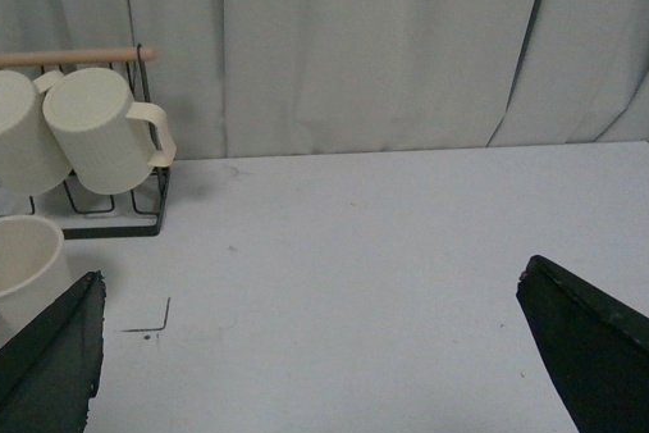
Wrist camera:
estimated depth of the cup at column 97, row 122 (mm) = 421
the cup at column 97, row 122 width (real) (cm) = 8
